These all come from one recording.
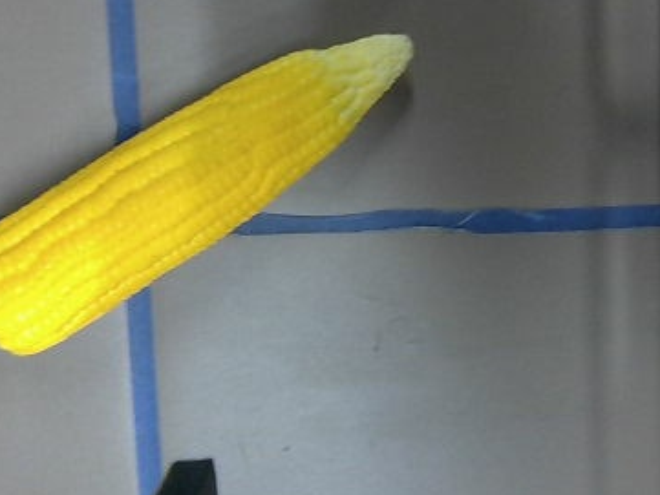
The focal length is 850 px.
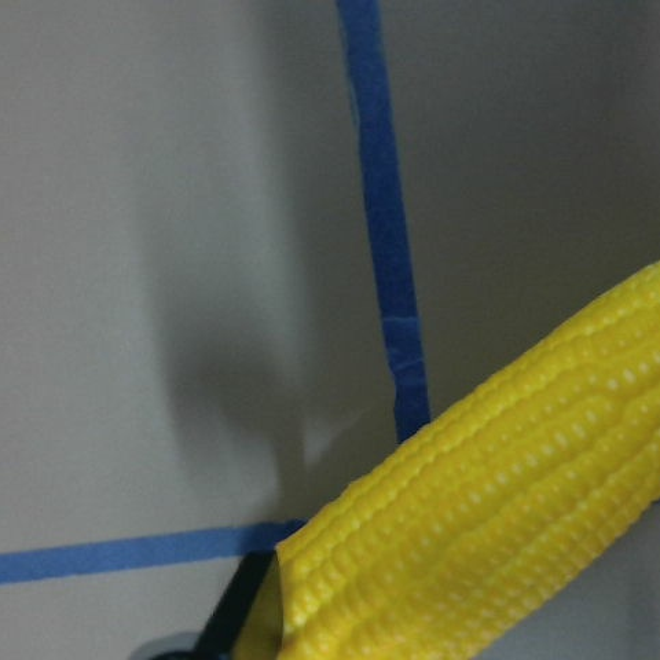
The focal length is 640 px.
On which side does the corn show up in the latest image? right
